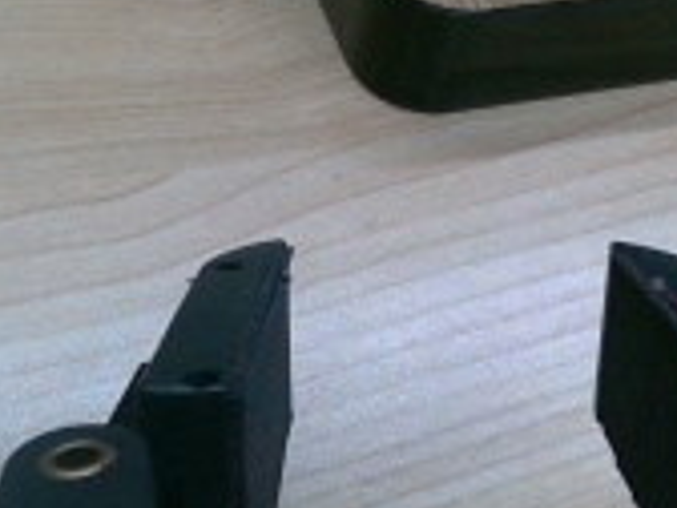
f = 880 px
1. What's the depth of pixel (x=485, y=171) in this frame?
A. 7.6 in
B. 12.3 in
A
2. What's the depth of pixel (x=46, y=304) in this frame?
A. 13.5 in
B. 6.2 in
B
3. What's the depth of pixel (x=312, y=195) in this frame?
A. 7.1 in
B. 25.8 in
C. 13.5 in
A
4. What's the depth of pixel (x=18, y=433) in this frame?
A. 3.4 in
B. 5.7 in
B
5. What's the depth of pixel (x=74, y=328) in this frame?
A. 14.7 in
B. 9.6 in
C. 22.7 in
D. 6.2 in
D
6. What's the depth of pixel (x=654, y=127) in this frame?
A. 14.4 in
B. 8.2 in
B
